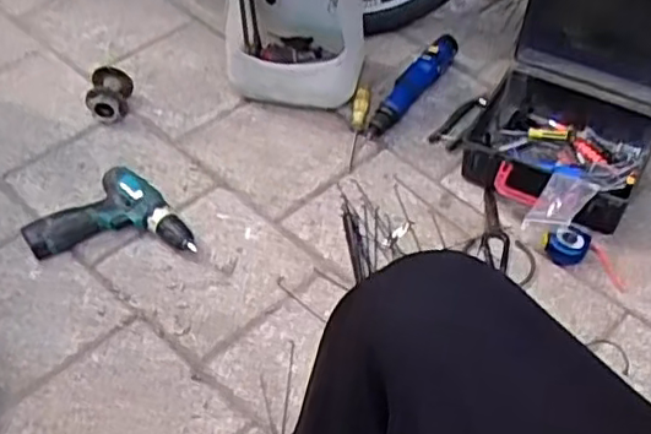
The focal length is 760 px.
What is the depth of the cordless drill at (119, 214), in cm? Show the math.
Opposite edges: (20, 232), (187, 226)
True span ~ 25.7 cm
Apparent span = sqrt((187 - 20)**2 + (232 - 226)**2) = 167 px
Depth = focal length * true span / apparent span = 760 * 25.7 / 167 = 117.0 cm
